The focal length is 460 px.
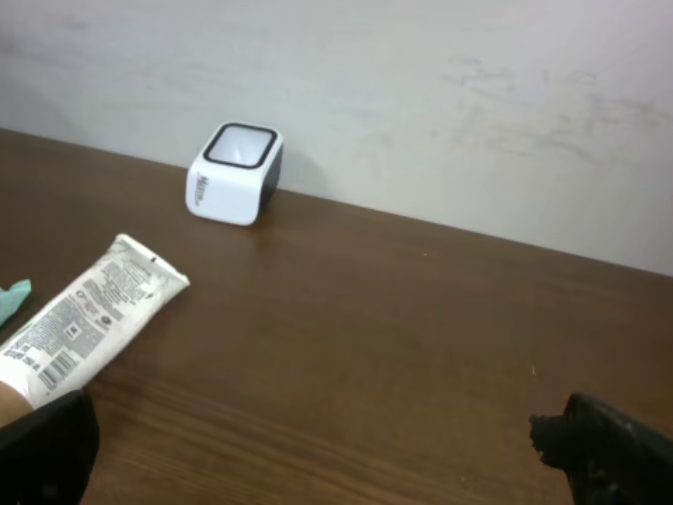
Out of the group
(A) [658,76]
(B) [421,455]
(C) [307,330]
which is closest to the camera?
(B) [421,455]

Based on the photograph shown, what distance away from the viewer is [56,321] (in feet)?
0.933

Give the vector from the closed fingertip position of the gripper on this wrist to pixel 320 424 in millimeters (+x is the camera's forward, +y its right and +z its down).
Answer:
(209, -8, 80)

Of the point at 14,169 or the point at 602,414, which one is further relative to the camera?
the point at 14,169

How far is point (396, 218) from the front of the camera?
0.621m

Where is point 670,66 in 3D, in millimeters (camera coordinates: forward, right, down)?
(479, 347, -193)

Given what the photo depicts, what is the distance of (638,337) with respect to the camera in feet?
1.487

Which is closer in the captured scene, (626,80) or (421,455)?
(421,455)

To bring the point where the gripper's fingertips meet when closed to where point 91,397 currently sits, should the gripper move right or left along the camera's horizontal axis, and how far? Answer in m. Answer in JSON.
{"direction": "left", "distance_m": 0.159}

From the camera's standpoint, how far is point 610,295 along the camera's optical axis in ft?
1.703

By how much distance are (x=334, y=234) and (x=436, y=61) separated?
23.4cm

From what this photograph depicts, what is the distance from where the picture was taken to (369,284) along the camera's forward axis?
466 millimetres

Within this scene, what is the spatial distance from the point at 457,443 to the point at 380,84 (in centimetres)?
41.7

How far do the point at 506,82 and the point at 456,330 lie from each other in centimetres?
29.7

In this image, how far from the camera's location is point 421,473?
0.283 m

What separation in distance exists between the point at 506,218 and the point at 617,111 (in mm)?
168

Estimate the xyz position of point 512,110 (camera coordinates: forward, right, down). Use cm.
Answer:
(53.5, 20.5, -16.6)

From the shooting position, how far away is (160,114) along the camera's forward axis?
64.1cm

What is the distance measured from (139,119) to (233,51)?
7.28 inches

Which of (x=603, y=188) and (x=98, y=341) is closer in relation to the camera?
(x=98, y=341)

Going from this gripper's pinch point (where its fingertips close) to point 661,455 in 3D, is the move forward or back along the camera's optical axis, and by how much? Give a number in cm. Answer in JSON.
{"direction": "back", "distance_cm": 2.7}

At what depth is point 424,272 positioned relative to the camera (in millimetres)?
502

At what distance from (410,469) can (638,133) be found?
460 millimetres

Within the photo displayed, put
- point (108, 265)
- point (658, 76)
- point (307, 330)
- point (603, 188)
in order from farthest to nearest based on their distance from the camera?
point (603, 188) → point (658, 76) → point (307, 330) → point (108, 265)

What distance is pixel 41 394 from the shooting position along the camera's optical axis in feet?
0.815

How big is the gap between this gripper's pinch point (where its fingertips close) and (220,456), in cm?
20.9

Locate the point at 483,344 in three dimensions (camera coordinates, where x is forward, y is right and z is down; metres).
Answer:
(0.406, 0.129, 0.081)
